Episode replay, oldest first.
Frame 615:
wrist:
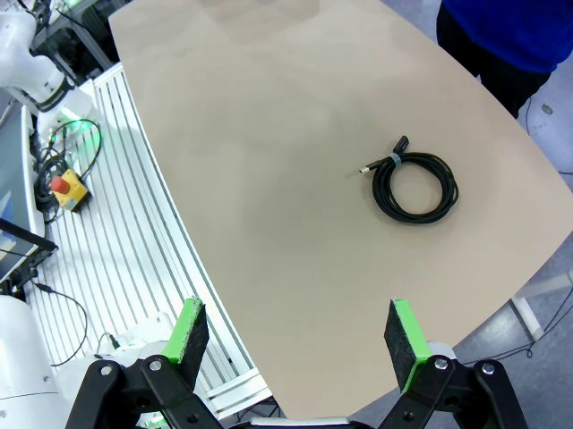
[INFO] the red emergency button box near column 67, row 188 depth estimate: 669 millimeters
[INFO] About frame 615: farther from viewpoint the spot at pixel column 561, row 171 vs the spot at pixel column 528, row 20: the spot at pixel column 561, row 171
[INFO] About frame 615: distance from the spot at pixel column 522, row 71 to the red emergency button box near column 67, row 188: 1172 millimeters
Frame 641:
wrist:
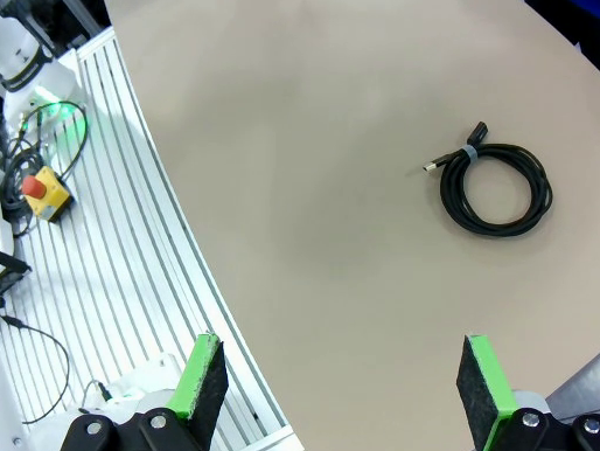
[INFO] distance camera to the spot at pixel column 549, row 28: 509 millimeters
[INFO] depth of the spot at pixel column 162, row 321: 639 millimeters
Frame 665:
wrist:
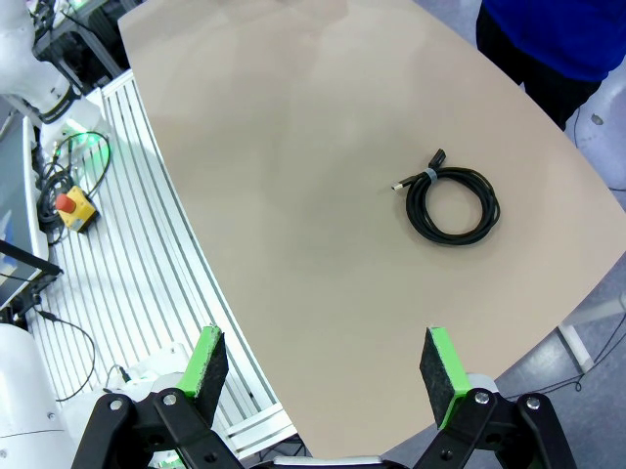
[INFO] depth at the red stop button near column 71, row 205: 660 millimeters
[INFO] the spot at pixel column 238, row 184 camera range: 520 millimeters
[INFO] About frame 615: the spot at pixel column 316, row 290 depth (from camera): 436 millimeters
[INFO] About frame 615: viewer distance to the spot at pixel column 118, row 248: 670 millimeters
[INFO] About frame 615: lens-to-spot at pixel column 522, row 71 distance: 590 millimeters
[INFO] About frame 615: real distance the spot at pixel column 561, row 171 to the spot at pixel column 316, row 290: 1773 millimeters
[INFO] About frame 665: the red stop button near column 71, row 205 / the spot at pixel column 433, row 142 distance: 741 millimeters
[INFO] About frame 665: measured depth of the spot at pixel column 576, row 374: 1110 millimeters
